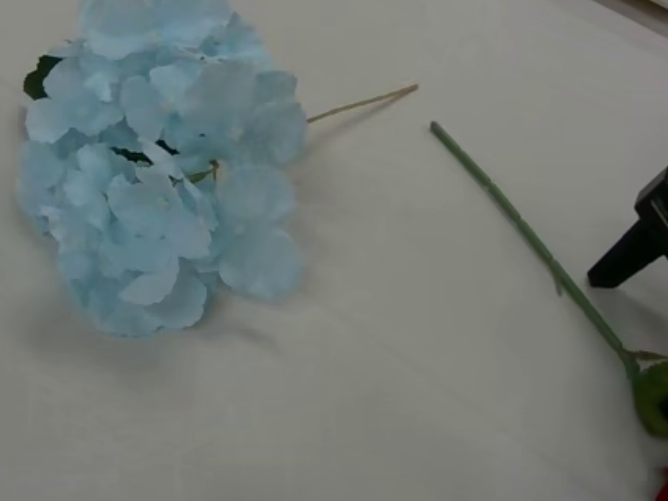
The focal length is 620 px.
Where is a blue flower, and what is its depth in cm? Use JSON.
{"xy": [159, 152], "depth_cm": 26.0}
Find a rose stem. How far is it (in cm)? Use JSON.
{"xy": [522, 229], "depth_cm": 39.6}
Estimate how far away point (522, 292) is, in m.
0.366
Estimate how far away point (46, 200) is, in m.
0.313
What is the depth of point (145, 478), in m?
0.263
